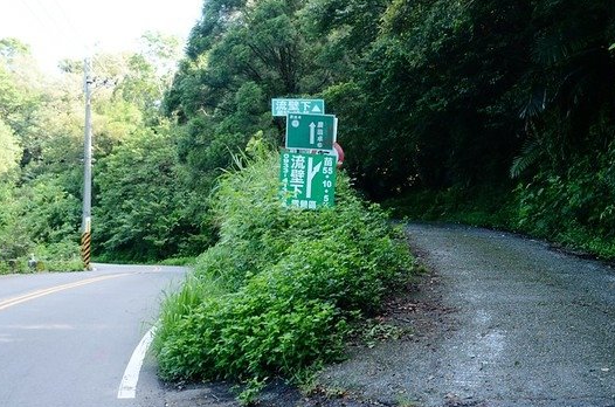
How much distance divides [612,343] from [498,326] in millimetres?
1158

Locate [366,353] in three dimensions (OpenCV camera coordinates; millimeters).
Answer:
(586, 1492, 6618)

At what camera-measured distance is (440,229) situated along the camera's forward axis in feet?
59.8

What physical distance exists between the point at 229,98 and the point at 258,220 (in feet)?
60.5

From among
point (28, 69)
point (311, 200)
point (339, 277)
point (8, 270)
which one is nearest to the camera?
point (339, 277)

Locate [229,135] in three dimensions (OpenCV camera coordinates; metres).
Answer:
(-3.03, -2.66, 26.10)

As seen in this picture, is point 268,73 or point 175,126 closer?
point 268,73

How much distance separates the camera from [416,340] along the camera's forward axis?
6.91 m

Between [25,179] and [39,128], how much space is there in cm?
405

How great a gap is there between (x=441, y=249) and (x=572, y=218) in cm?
375

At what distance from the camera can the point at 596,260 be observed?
1226 cm

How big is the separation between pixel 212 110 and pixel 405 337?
23.4 metres

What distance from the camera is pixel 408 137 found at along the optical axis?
24728 millimetres

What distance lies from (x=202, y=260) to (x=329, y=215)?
9.87 feet

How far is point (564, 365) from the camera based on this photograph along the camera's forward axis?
5.90 m

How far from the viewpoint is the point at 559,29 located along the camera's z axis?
13939 millimetres

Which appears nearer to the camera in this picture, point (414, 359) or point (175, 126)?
point (414, 359)

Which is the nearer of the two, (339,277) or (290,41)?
(339,277)

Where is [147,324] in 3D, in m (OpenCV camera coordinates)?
(-2.38, 1.80, 9.94)

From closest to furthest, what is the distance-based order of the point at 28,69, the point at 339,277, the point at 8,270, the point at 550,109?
the point at 339,277, the point at 550,109, the point at 8,270, the point at 28,69

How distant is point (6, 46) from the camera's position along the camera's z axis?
231 feet

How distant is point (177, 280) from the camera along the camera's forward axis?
1755 centimetres

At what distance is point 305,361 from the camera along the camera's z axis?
6.45 m
